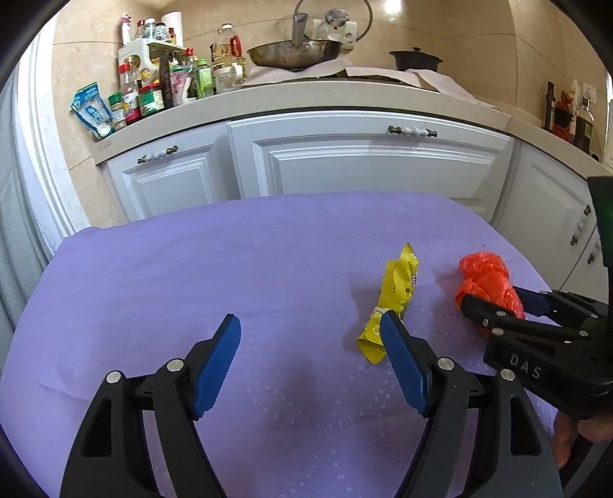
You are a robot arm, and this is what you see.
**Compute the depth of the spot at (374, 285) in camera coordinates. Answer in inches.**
approx. 7.8 inches

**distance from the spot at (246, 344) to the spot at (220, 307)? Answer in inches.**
approx. 1.8 inches

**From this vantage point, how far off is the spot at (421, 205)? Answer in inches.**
approx. 11.7 inches

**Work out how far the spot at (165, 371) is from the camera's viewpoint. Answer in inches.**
approx. 2.6 inches

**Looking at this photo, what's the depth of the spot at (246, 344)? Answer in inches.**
approx. 6.3 inches

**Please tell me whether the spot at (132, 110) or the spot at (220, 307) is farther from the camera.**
the spot at (132, 110)

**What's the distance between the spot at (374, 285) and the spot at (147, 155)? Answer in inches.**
approx. 22.3 inches

